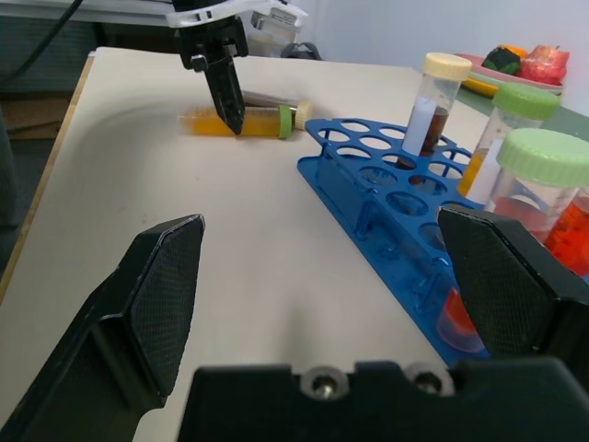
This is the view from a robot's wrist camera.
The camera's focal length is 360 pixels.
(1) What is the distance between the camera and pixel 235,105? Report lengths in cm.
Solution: 35.4
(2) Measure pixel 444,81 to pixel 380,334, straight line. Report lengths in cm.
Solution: 18.5
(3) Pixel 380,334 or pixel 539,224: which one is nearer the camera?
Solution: pixel 539,224
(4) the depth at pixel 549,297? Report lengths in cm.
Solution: 6.0
